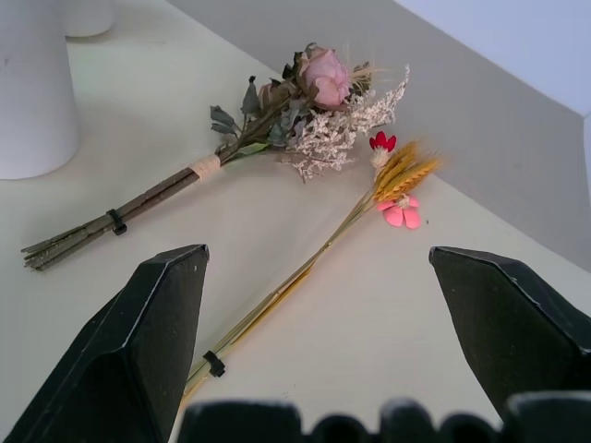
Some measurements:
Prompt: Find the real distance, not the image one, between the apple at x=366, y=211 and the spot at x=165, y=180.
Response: Not visible.

Prompt: Find a pink rose bouquet. Give the pixel, then the depth in inches.
Response: x=278, y=120, 12.0 in

